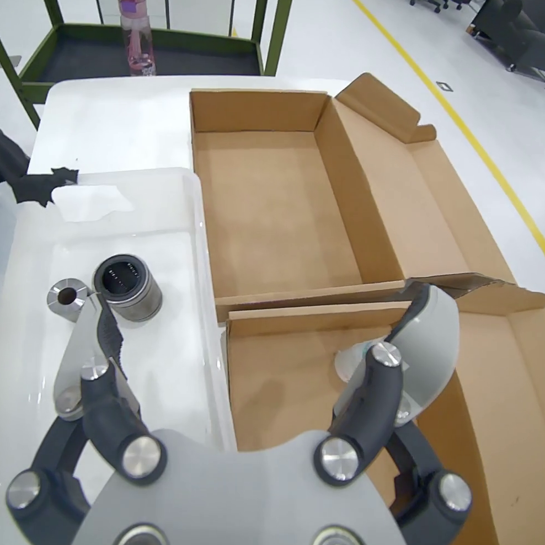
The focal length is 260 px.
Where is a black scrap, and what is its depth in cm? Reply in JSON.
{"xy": [37, 186], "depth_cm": 25.0}
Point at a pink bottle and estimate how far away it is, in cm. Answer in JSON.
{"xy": [137, 34], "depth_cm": 65.2}
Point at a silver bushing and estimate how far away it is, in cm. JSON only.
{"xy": [68, 297], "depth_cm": 26.3}
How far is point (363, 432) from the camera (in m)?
0.066
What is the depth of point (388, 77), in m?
1.730
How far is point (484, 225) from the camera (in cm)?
41.3
